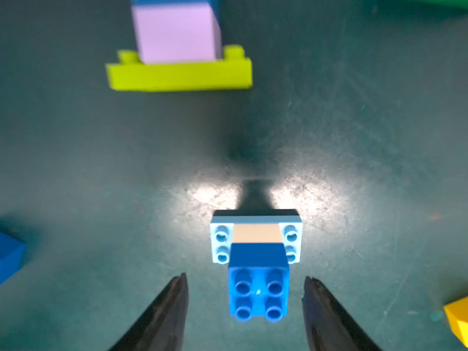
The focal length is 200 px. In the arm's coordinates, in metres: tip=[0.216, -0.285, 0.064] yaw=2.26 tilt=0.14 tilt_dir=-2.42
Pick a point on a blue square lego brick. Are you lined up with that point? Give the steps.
Blue square lego brick: at (258, 261)
Spot straight below the gripper: (246, 284)
Error right in the image ≈ 0.006 m
Error up in the image ≈ 0.008 m
Image right, in the arm's axes = (cos(yaw), sin(yaw)) = (cos(2.26), sin(2.26)) = (-0.636, 0.772)
Image up, in the arm's axes = (-sin(yaw), cos(yaw)) = (-0.772, -0.636)
Move = error right × image right + error up × image up = 0.006 × (-0.636, 0.772) + 0.008 × (-0.772, -0.636) = (-0.010, 0.000) m
Target = tip + move = (0.216, -0.285) + (-0.010, 0.000) = (0.206, -0.285) m
Distance to move = √((-0.010)² + 0.000²) = 0.010 m
Lined up (within 0.02 m)? 0.010 < 0.02, so yes
